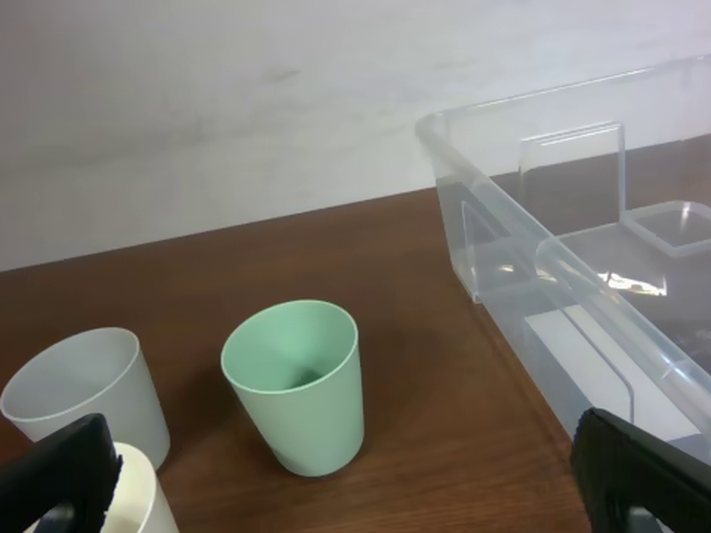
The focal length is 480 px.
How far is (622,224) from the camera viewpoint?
46.0 centimetres

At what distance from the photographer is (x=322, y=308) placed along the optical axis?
29.1 cm

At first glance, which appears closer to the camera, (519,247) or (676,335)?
(519,247)

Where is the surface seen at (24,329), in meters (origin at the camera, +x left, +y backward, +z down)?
(0.348, -0.496, 0.066)

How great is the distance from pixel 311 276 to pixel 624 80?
0.328m

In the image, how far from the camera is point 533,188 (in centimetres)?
44.2

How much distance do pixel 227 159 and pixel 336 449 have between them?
41.9cm

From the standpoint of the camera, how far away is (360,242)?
1.735ft

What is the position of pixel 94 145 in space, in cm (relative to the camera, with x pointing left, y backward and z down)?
(31.3, -56.7, -14.4)

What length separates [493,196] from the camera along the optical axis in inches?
10.20

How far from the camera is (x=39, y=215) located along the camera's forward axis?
0.606 meters

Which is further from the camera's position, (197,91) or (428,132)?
(197,91)

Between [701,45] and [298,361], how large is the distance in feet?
1.945

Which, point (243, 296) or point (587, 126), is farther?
point (243, 296)

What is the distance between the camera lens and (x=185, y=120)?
56.0 cm

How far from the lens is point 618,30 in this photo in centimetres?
54.3

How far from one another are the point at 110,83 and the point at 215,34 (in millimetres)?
133

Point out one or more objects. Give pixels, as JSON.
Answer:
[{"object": "clear container", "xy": [541, 245]}]
